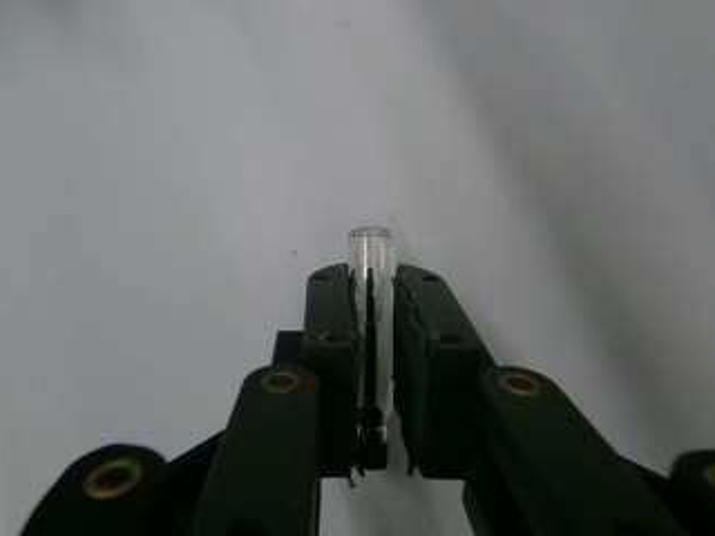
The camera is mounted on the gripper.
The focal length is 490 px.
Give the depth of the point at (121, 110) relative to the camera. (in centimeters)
It's about 14.4 centimeters away.
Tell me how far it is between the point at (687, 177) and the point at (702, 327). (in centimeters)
approx 3.9 centimeters
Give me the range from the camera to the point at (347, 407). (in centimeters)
About 7.5 centimeters.
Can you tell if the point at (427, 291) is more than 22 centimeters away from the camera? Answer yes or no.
no
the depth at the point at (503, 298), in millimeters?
Roughly 125 millimeters.
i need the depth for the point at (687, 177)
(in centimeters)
Looks like 13.2 centimeters.
